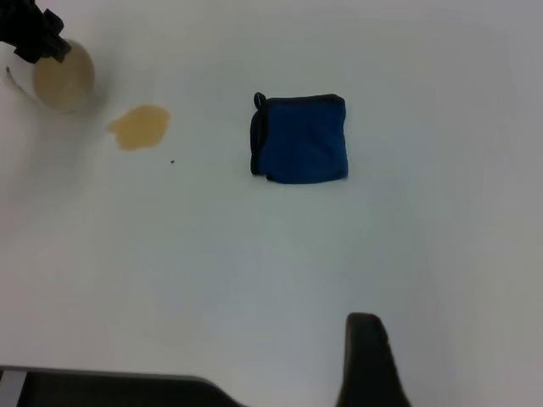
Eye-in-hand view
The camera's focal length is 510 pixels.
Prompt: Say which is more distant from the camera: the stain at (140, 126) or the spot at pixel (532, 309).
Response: Out of the stain at (140, 126) and the spot at pixel (532, 309), the one further from the camera is the stain at (140, 126).

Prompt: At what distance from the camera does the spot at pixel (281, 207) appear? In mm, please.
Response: From the viewpoint of this photo, the spot at pixel (281, 207) is 565 millimeters away.

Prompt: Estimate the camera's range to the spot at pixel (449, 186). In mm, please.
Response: The distance between the lens and the spot at pixel (449, 186) is 562 millimeters.

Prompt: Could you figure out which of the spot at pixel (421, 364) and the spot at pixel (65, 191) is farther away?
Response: Between the spot at pixel (421, 364) and the spot at pixel (65, 191), the object deeper in the scene is the spot at pixel (65, 191).

